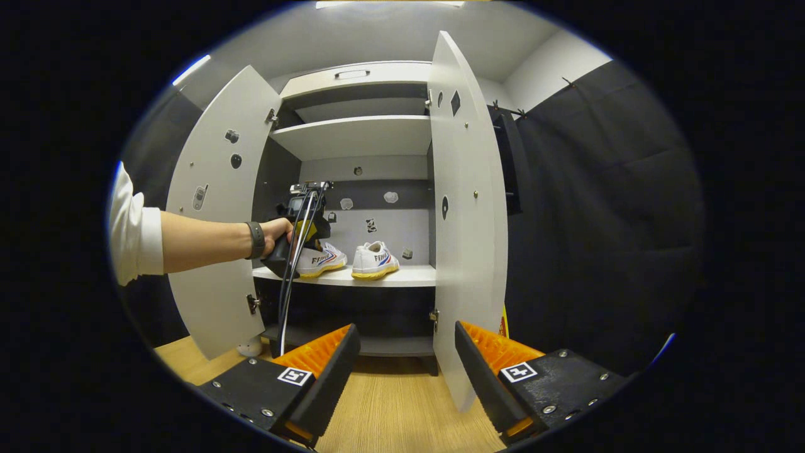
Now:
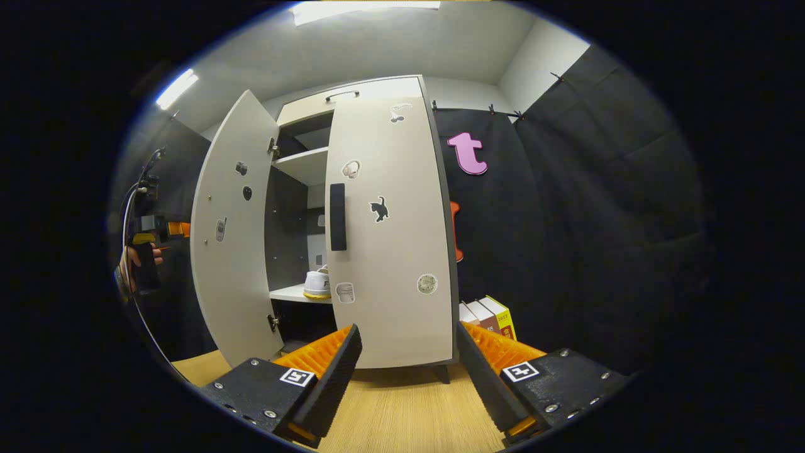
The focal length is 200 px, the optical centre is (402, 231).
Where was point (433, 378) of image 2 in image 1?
[422, 369]
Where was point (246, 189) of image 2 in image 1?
[236, 157]
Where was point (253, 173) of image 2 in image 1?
[245, 142]
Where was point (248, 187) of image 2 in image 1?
[237, 155]
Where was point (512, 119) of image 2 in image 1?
[514, 117]
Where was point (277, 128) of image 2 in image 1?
[279, 100]
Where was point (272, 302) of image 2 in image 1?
[254, 280]
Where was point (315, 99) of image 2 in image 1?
[323, 74]
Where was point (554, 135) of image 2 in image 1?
[556, 137]
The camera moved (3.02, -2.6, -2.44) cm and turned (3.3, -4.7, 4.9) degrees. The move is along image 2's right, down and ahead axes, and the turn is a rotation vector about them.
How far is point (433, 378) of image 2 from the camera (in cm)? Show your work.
Match in image 1: (422, 369)
Lens distortion: too large to triangulate
Estimated depth ≈ 44.7 cm
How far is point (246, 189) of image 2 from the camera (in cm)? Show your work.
Match in image 1: (236, 157)
Lens distortion: too large to triangulate
Estimated depth ≈ 40.0 cm
